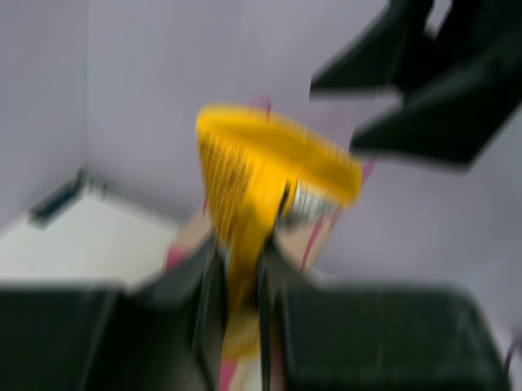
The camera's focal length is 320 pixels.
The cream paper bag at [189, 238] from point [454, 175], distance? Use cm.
46.1 cm

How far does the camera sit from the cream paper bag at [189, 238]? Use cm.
26.9 cm

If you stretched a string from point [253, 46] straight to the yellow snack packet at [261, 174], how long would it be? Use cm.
42.8 cm

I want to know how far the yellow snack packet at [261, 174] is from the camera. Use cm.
11.0 cm

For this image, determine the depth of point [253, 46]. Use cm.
47.8 cm

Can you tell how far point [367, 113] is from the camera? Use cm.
49.6 cm

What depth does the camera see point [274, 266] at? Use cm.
9.6 cm

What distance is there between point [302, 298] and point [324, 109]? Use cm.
50.8 cm

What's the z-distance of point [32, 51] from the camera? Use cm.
43.5 cm

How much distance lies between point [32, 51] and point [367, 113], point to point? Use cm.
49.0 cm

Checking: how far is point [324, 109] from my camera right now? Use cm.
50.7 cm

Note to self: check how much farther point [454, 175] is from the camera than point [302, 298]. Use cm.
48.5 cm

